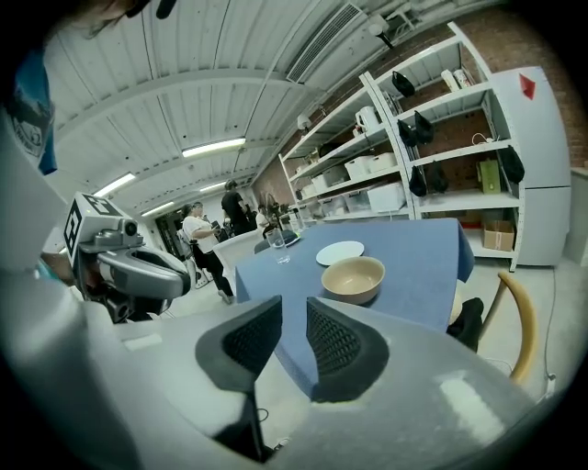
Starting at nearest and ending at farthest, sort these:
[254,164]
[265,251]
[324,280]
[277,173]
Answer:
[324,280]
[265,251]
[277,173]
[254,164]

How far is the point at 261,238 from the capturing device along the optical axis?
3.822 feet

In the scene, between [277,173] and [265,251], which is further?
[277,173]

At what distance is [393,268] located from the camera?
0.845 feet

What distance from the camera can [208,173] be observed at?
12.175 ft

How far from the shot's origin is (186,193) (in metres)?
3.815

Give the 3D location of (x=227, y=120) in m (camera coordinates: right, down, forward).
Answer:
(-1.202, -1.945, 1.966)

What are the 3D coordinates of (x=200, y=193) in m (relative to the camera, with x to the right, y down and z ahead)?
(-3.257, -1.245, 4.208)

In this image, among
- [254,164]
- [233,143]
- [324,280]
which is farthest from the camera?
[254,164]

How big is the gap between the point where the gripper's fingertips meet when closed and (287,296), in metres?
0.228

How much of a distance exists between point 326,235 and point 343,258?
0.913ft

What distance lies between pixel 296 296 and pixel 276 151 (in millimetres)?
3861

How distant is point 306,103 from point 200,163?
2.897 metres

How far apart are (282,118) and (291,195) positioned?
6.252 feet

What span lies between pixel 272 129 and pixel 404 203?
315.8cm

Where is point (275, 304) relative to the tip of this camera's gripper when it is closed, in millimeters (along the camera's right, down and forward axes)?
(-7, 3, -12)

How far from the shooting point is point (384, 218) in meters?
1.364

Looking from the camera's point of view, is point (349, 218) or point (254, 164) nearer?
point (349, 218)

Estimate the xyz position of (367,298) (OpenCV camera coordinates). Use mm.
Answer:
(119, 114, 196)

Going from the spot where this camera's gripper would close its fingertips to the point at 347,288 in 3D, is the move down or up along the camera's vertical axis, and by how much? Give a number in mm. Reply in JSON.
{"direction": "down", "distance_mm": 66}

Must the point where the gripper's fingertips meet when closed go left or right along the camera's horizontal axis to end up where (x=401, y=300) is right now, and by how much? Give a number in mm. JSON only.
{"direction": "right", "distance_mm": 179}

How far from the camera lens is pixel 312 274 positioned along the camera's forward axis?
0.367 meters

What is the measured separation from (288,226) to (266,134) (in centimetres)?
243.0

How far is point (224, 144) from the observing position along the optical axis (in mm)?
2135

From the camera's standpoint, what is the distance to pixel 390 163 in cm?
109.1

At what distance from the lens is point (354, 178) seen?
4.899 feet

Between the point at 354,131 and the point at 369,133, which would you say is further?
the point at 354,131
